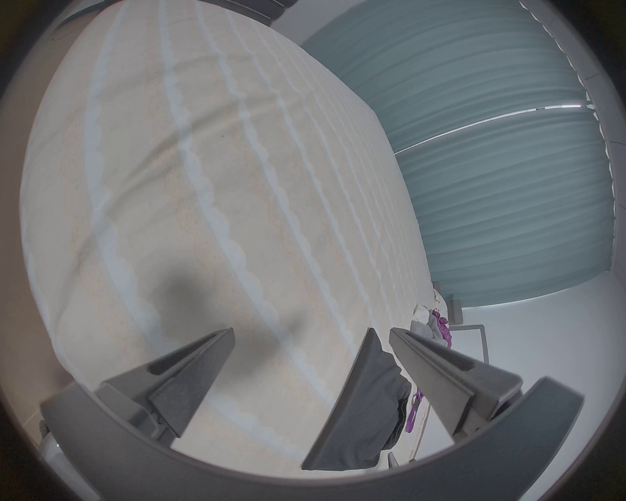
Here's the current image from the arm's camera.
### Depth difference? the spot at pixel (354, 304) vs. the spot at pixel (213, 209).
12.2 centimeters.

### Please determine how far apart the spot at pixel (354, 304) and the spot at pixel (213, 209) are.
21.8 centimeters.

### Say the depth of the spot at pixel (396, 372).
28.6 centimeters.

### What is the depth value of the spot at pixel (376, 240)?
35.6 centimeters.

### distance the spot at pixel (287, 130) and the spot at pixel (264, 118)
3.9 centimeters.

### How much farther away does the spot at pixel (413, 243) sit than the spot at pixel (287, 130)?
54.6 centimeters.

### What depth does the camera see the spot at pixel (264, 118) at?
17.6 centimeters.

